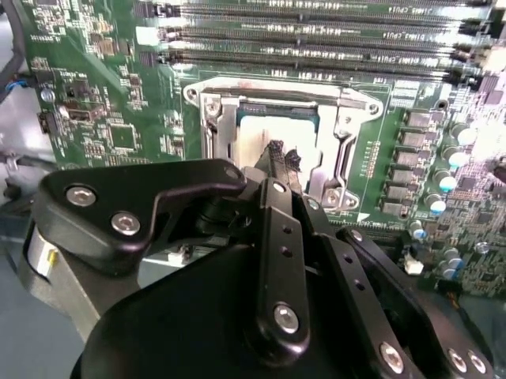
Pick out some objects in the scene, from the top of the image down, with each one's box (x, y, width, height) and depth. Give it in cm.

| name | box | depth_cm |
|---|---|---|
| green motherboard | [19, 0, 487, 298] | 15.5 |
| white plastic connector | [136, 26, 24, 21] | 14.0 |
| black ram slot | [180, 28, 275, 26] | 14.9 |
| metal cpu socket bracket | [183, 77, 200, 135] | 15.7 |
| silver cylindrical capacitor | [450, 123, 28, 23] | 14.9 |
| silver cylindrical capacitor | [442, 146, 28, 22] | 15.5 |
| silver cylindrical capacitor | [433, 170, 25, 23] | 16.2 |
| silver cylindrical capacitor | [425, 193, 21, 23] | 16.9 |
| silver cylindrical capacitor | [409, 220, 18, 19] | 18.0 |
| white plastic connector | [404, 253, 20, 23] | 18.0 |

